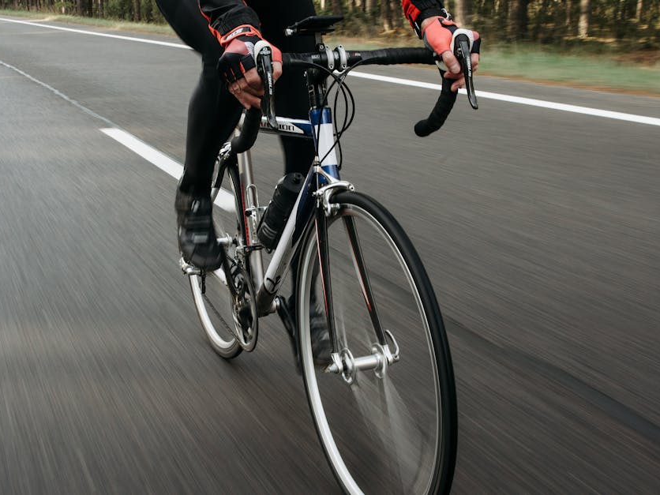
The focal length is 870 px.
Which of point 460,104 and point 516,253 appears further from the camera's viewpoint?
point 460,104

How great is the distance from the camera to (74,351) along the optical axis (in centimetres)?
318

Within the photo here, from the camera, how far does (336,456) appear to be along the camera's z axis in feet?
7.43

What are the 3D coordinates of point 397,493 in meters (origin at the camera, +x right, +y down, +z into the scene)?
(0.16, 0.57, 2.04)

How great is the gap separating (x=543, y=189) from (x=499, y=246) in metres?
1.12

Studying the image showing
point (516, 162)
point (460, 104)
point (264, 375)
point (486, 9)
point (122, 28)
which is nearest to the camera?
point (264, 375)

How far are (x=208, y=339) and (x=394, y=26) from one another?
2013 cm

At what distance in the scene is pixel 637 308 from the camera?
3.48m

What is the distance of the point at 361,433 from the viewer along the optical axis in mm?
2246

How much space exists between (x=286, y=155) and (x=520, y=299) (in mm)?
1395

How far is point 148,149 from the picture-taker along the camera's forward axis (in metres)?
7.01

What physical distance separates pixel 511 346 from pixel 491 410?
20.3 inches

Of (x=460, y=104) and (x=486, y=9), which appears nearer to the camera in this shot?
(x=460, y=104)

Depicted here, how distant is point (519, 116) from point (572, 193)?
255 cm

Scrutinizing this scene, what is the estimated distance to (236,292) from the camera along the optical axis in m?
2.95

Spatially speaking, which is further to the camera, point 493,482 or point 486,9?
point 486,9

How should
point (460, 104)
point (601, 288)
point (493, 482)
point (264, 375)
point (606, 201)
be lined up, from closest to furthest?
1. point (493, 482)
2. point (264, 375)
3. point (601, 288)
4. point (606, 201)
5. point (460, 104)

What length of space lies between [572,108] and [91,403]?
5.99m

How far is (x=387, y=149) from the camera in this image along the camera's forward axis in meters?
6.58

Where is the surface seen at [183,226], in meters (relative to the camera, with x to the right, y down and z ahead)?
(-0.51, -0.07, 3.04)

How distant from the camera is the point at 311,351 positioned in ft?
7.79

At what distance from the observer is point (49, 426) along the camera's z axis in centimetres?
261

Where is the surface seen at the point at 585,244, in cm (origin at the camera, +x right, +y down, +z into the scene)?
(123, -2, 427)
